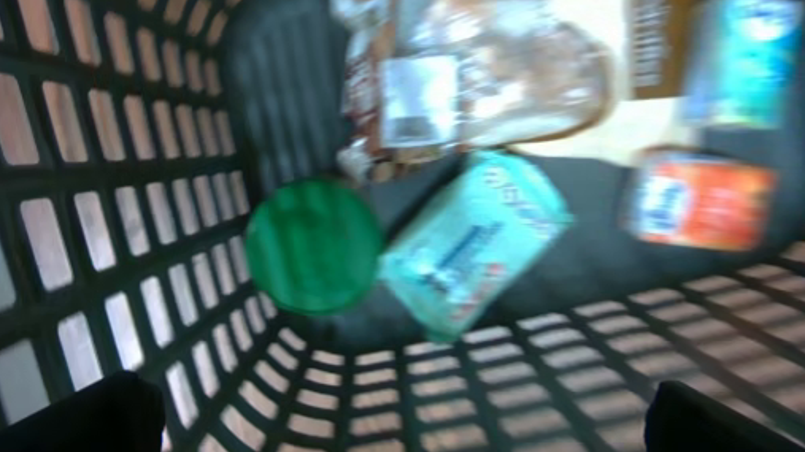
Input: If the gripper had to move its fingertip point to the teal pouch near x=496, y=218, what x, y, z displacement in cm along the camera axes (x right, y down, z forward) would that be?
Output: (5.9, -3.6, 21.1)
Input: Give the orange packet's coordinates in the camera frame, in cm, with axes x right, y down, z forward.
Output: (18.3, -0.7, 30.9)
